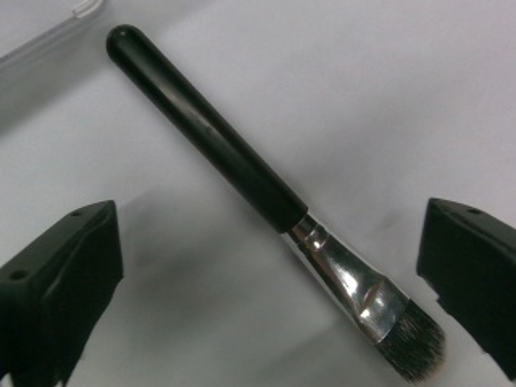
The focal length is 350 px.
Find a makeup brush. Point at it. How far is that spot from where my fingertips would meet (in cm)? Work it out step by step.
Where the fingertips would meet: pixel (265, 216), depth: about 11.4 cm
Makeup brush: pixel (400, 329), depth: about 10.7 cm
Forward = object depth - fingertip depth = 10.7 - 11.4 = -0.7 cm
Right of the fingertips: about 4.1 cm
Down from the fingertips: about 3.4 cm
Distance = sqrt(forward^2 + right^2 + down^2) = sqrt((-0.7)^2 + 4.1^2 + 3.4^2) = 5.4 cm
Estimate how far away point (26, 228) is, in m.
0.107
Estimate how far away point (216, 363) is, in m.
0.114
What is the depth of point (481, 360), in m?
0.120
